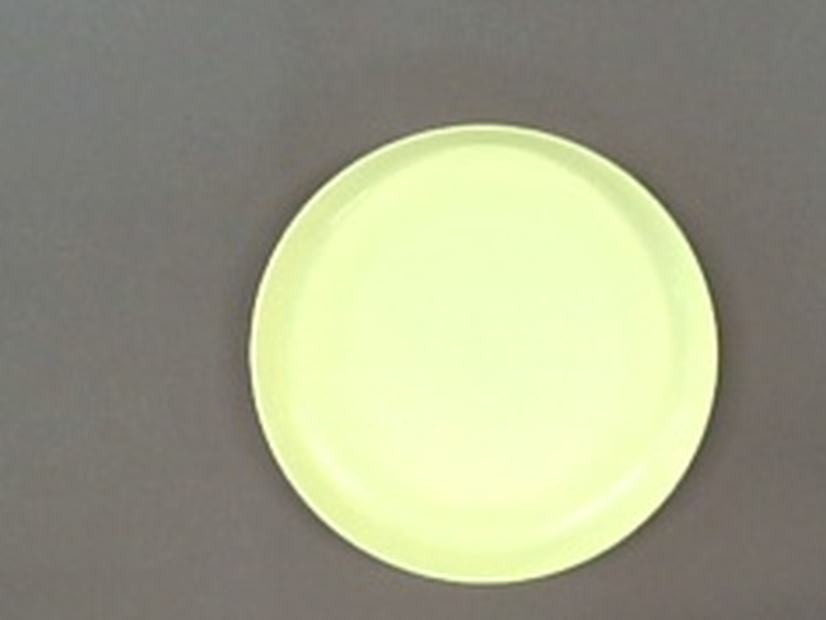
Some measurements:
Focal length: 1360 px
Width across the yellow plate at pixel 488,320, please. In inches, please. The breadth of the yellow plate at pixel 488,320 is about 7.3 inches.
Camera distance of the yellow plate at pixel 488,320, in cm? Along the camera's viewing axis, the yellow plate at pixel 488,320 is 54.9 centimeters out.
